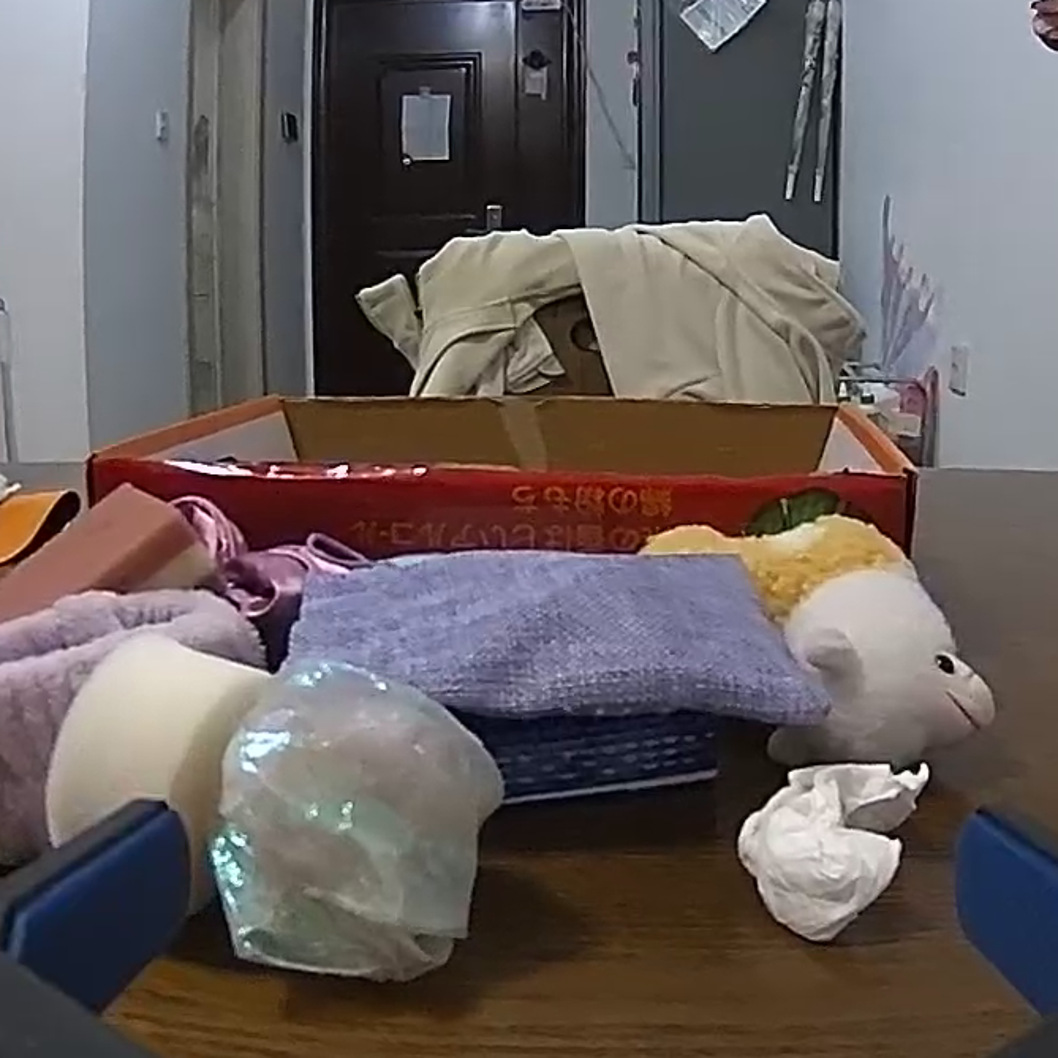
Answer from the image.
Operator: I'm trying to figure out which is smaller in real life, the purple cloth located at 491,633 or the tissue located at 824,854. Which is it?
Robot: the tissue
Operator: Up or down in the image: which way must the purple cloth located at 491,633 move to reach the tissue?
Robot: down
Operator: Moving the tissue toward the purple cloth located at 491,633: is that a move to the left or to the right in this view?
Robot: left
